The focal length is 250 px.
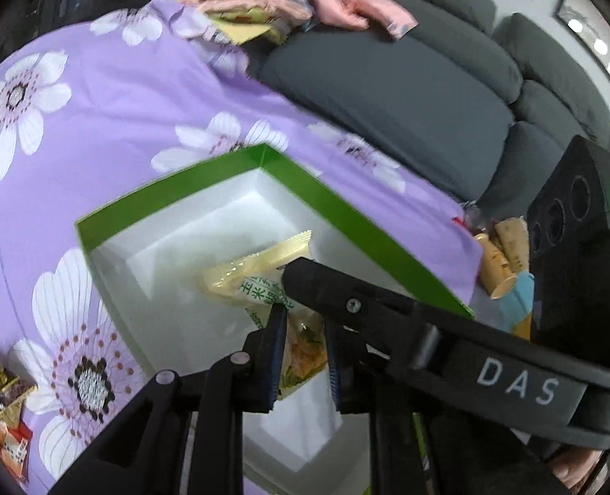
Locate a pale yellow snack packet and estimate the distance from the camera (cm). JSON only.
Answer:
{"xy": [252, 274], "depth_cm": 12.9}

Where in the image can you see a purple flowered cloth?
[106, 105]

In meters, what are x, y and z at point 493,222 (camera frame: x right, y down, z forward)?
(0.455, -0.063, 0.475)

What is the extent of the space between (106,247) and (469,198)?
0.688m

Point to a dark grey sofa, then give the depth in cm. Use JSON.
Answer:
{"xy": [411, 86], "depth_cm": 45.5}

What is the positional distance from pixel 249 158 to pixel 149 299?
16.3cm

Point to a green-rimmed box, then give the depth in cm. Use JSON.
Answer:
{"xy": [196, 177], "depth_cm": 20.0}

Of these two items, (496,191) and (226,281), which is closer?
(226,281)

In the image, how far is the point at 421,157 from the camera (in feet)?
1.634

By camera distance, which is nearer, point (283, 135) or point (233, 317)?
point (233, 317)

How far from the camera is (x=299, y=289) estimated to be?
9.6 centimetres

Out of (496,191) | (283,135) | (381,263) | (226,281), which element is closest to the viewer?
(226,281)

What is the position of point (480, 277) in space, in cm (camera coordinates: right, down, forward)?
(32.6, 5.6, 37.9)

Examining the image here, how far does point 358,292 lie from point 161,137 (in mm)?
368

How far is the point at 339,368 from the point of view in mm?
75

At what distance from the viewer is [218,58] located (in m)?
0.374

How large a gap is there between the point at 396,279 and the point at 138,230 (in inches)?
9.25

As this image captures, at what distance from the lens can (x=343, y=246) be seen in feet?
0.771

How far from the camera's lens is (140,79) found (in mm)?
293

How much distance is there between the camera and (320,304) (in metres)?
0.086

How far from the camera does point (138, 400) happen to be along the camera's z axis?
0.177 ft
